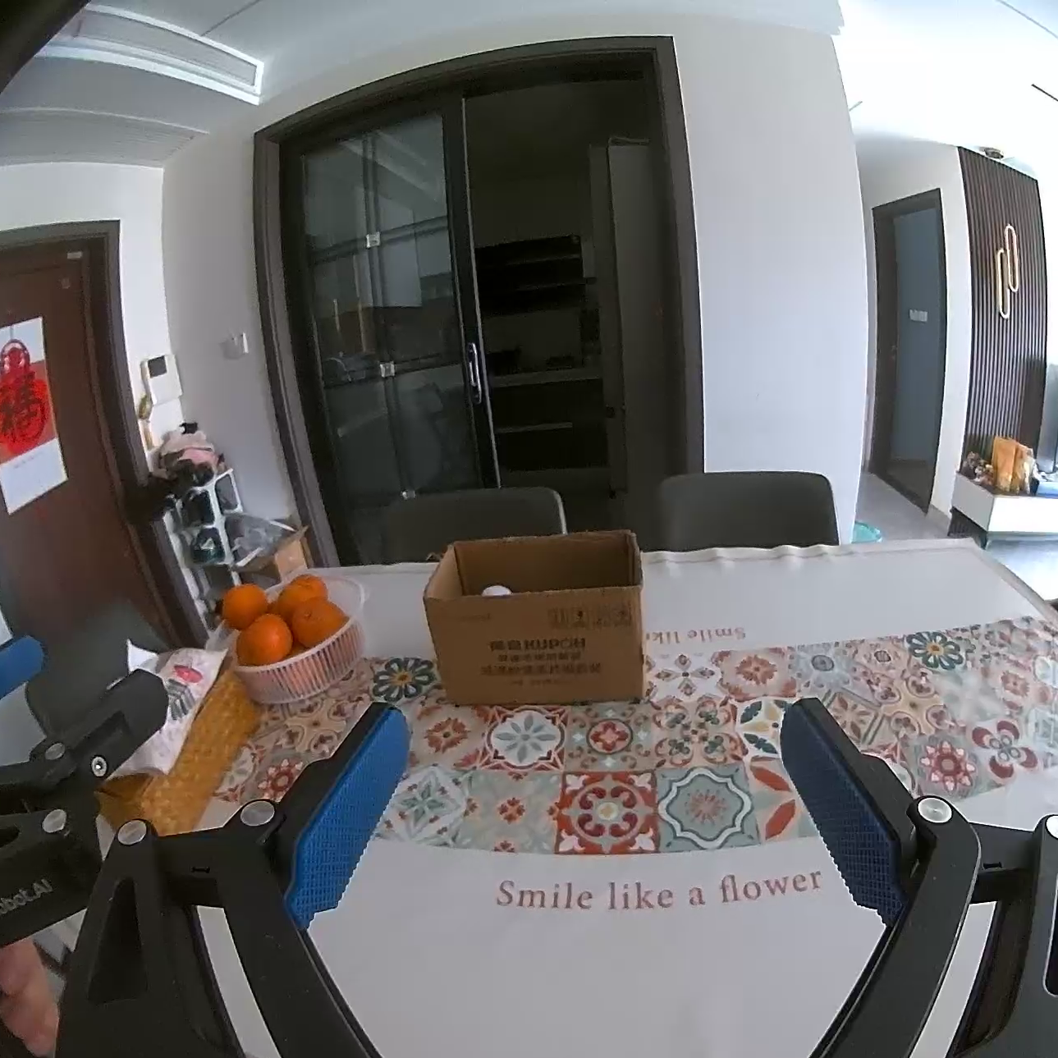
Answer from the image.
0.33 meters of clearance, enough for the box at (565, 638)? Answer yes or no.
yes
